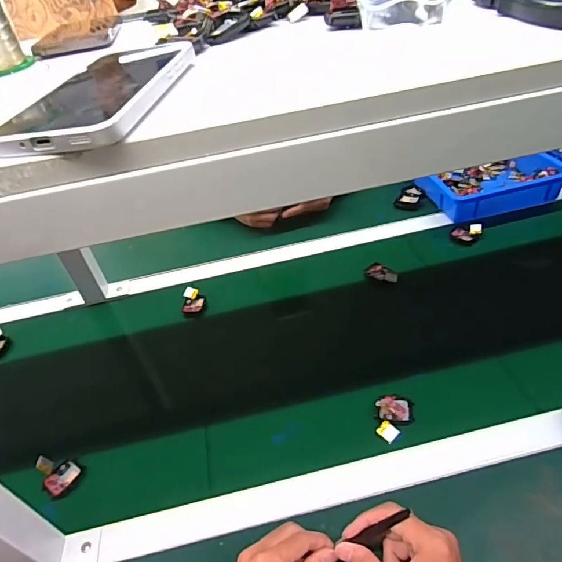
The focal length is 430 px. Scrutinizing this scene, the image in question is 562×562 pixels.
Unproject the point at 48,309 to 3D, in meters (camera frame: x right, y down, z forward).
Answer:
(-0.423, 0.051, 0.778)

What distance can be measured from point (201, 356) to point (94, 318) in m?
0.238

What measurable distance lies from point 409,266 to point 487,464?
1.272 ft

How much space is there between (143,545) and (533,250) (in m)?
1.093

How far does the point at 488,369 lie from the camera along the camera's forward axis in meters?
0.599

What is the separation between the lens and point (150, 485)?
0.522 meters

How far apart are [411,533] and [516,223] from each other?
0.664 m

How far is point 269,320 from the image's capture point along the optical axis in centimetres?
90.6

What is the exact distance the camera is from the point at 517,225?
0.835 metres

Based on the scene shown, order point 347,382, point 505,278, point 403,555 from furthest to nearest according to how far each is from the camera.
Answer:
1. point 505,278
2. point 347,382
3. point 403,555

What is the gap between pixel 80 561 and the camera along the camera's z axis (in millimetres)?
461

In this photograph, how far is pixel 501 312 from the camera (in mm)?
1154

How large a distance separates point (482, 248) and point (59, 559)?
76.6 centimetres

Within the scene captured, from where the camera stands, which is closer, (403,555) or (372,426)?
(403,555)

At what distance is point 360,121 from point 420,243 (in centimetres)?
59.4

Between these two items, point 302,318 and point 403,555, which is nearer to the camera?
point 403,555

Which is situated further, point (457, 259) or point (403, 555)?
point (457, 259)

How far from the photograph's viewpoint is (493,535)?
0.429 meters

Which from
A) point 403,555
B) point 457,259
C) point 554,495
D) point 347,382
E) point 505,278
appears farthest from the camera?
point 505,278

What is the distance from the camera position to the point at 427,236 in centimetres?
80.6

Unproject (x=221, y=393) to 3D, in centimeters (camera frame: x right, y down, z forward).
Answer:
(-13.0, 24.5, 93.6)

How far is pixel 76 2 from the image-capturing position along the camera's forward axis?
136.1 centimetres

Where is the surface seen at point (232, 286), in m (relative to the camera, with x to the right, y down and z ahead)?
(-0.094, 0.011, 0.821)
